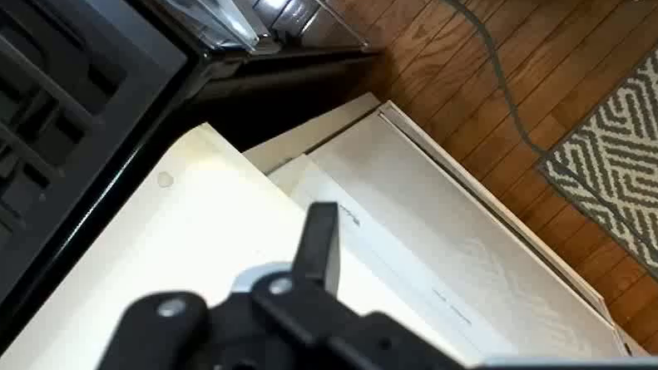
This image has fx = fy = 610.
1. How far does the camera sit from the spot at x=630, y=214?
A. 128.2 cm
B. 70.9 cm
A. 128.2 cm
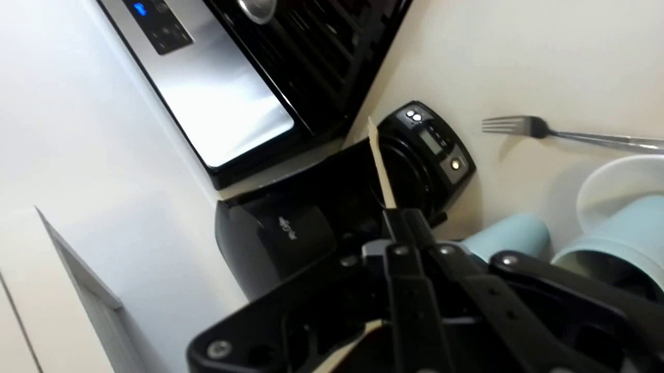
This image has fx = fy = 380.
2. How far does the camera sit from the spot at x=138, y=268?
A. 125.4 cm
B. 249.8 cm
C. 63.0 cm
C. 63.0 cm
